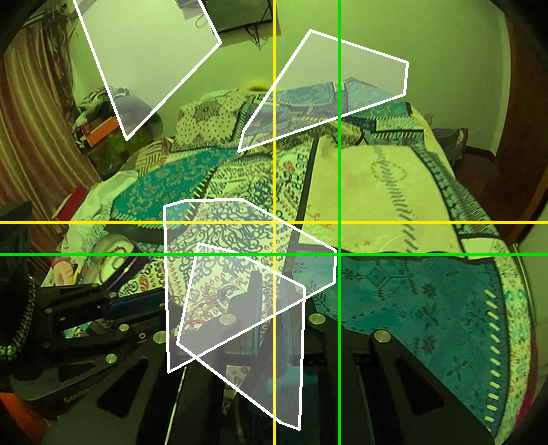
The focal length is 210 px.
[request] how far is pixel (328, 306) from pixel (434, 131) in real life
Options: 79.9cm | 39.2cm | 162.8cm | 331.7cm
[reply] 162.8cm
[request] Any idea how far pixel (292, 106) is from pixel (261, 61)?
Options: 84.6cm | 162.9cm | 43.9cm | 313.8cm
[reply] 84.6cm
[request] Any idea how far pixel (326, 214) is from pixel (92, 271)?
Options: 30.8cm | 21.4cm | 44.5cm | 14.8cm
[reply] 30.8cm
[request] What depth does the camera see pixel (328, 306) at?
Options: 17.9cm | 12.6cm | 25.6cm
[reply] 12.6cm
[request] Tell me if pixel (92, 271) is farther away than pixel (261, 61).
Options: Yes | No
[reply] No
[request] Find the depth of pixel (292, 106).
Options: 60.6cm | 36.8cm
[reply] 60.6cm
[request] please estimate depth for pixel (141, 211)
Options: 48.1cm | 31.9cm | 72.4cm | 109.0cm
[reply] 31.9cm
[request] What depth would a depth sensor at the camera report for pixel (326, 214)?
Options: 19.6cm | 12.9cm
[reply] 19.6cm
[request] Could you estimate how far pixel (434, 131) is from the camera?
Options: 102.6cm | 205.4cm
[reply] 102.6cm
